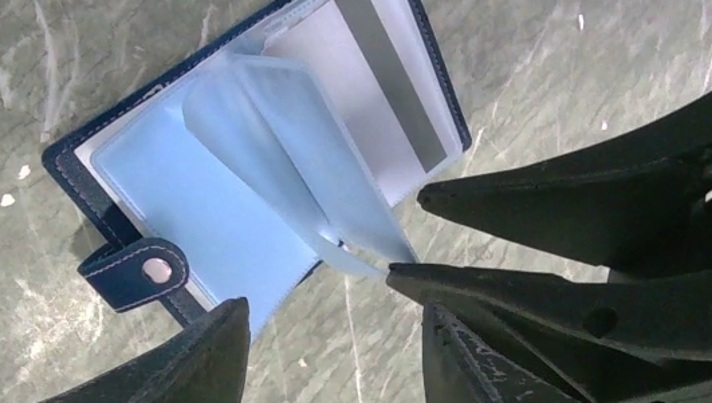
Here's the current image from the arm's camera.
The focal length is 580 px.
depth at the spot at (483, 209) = 8.2 in
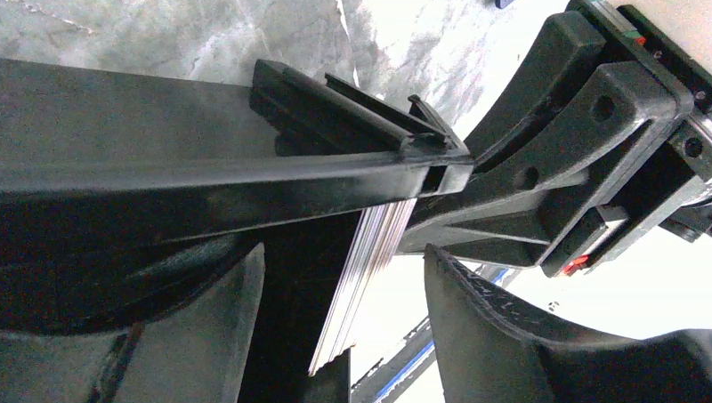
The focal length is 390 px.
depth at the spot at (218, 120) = 3.9 in
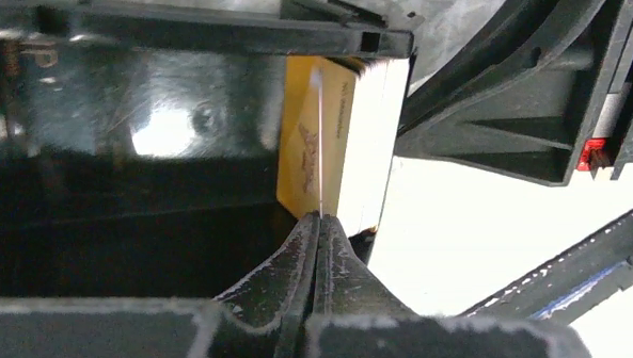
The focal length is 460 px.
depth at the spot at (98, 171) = 8.4 in
